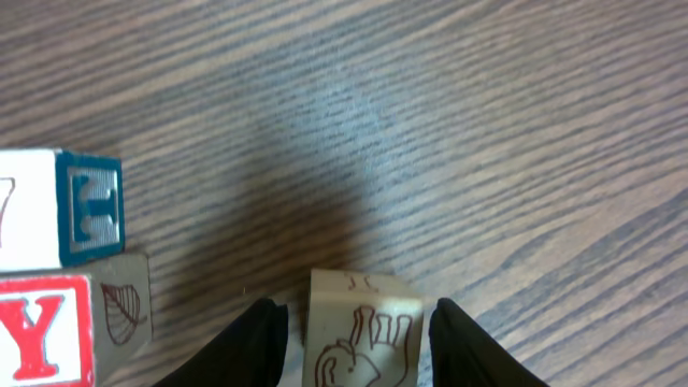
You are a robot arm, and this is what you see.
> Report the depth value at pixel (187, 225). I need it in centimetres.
11.4
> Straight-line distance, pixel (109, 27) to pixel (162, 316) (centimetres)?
9.6
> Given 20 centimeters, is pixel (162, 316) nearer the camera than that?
yes
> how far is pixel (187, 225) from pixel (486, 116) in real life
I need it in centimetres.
10.8
